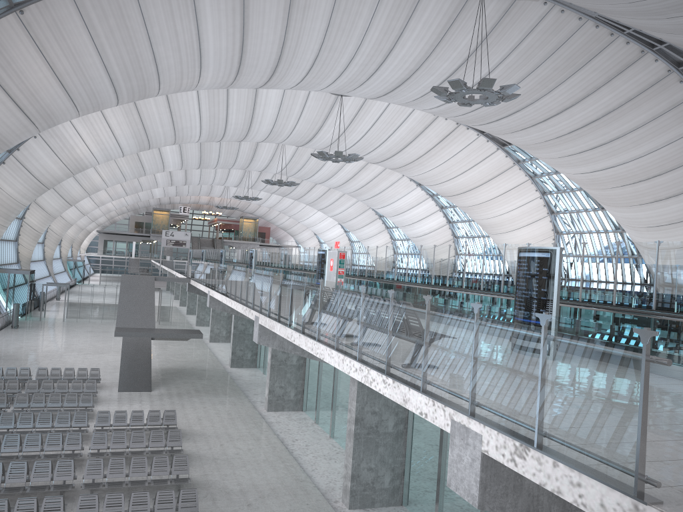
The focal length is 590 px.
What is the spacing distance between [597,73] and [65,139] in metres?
34.9

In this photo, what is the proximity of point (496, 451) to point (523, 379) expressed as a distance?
2.48 ft

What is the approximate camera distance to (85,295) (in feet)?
163

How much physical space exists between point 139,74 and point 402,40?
1305 centimetres

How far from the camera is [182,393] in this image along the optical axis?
26902 mm

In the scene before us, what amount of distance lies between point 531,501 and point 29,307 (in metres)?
50.8

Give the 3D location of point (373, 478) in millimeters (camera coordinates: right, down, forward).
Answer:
(863, 5932, 15774)

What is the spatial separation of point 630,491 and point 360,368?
15.5 feet

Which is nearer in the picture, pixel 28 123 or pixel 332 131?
pixel 28 123

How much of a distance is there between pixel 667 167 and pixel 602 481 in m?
39.0

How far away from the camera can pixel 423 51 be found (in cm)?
3077

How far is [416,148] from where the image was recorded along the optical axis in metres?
51.5

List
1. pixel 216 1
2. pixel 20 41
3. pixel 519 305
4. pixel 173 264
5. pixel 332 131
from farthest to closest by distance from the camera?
pixel 332 131
pixel 173 264
pixel 216 1
pixel 20 41
pixel 519 305

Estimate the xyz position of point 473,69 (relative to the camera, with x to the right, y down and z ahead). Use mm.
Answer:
(7198, -10223, 32322)

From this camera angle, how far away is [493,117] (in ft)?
123

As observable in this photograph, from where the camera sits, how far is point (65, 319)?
1938 inches

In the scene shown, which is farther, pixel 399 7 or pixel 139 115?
pixel 139 115

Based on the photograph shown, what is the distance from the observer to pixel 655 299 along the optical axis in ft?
36.4

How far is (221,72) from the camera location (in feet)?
101

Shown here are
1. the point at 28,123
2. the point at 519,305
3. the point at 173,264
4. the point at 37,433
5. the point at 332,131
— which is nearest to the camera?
the point at 519,305

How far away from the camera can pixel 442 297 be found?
15.6 metres

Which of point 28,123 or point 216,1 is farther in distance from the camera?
point 28,123

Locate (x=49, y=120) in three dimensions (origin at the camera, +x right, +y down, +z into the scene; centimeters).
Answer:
(-1422, -661, 2882)
